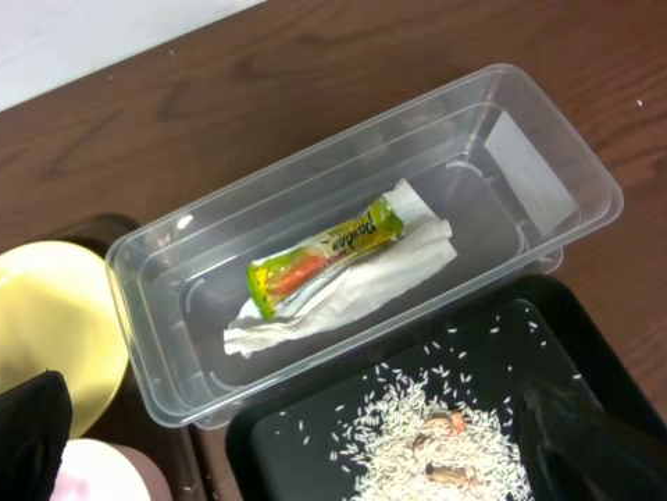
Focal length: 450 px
Where is the black tray seen at [555, 348] left-right relative to the gripper fingers, and how far in centimetres?
Right 20.4 cm
Question for the scene: gripper goes 10 cm ahead in its facing direction — is the black tray seen at [555, 348] still beyond it?
Yes
